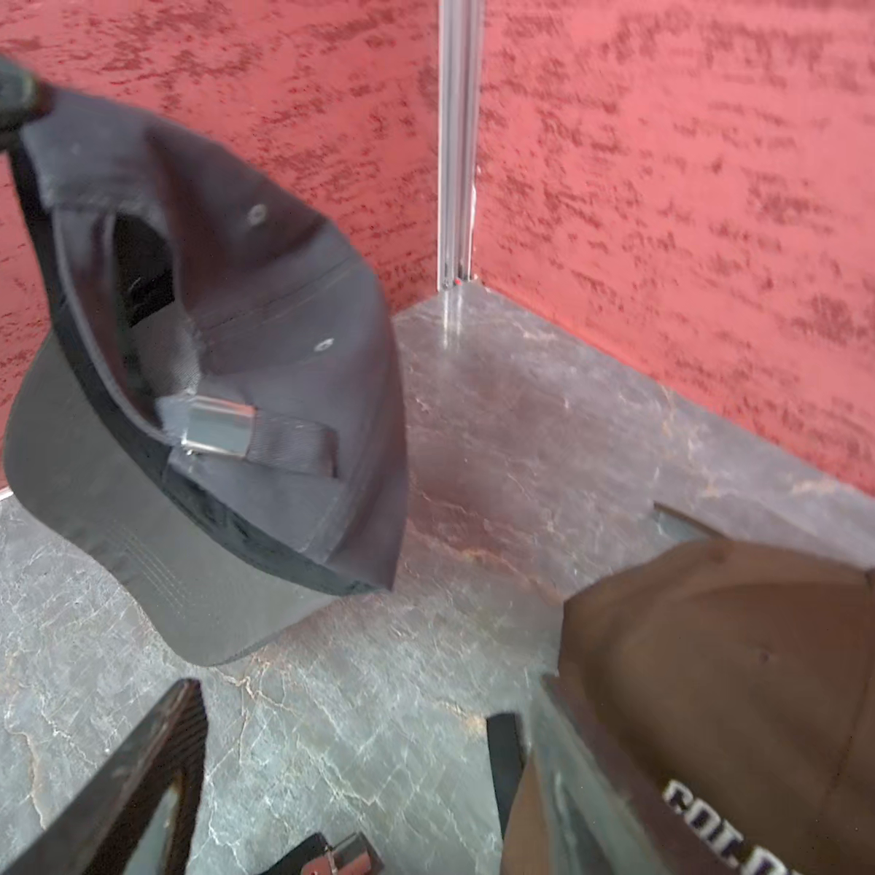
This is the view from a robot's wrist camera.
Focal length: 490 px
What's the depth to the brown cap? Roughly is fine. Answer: 7 inches
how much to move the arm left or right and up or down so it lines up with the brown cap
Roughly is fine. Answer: right 7 inches, down 3 inches
